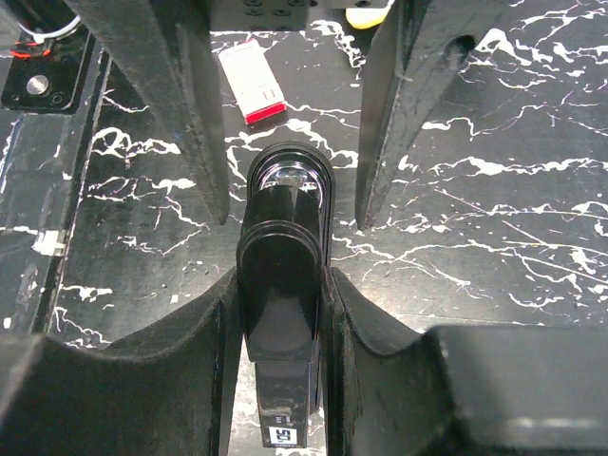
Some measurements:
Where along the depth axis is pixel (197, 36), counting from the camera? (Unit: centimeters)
About 10.8 centimeters from the camera.
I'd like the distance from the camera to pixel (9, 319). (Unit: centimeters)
It's about 29.9 centimeters away.
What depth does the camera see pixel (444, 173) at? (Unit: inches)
Roughly 12.2 inches from the viewpoint.
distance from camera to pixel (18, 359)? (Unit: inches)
Pixel (18, 359) sits about 1.2 inches away.
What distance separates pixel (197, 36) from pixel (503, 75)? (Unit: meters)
They're about 0.316 meters apart.
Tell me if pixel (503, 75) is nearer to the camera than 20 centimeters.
nope
